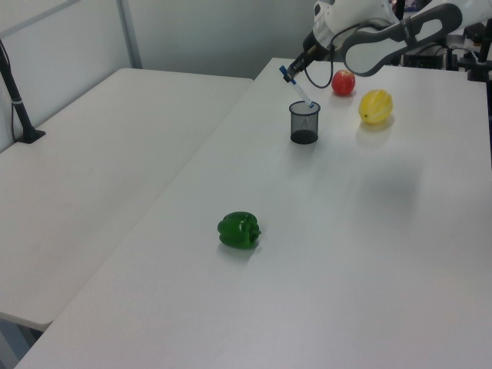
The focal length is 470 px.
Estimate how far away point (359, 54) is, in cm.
101.7
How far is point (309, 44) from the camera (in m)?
1.180
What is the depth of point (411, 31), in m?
0.950
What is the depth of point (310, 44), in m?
1.178
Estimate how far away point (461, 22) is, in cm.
91.7
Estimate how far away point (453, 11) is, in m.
0.902
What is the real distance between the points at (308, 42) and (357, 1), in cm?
17.9
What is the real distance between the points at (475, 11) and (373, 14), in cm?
22.2
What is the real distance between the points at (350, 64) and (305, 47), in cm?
18.8
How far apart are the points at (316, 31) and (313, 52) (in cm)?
5.7
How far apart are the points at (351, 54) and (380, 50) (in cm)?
6.3
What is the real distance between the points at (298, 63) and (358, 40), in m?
0.227
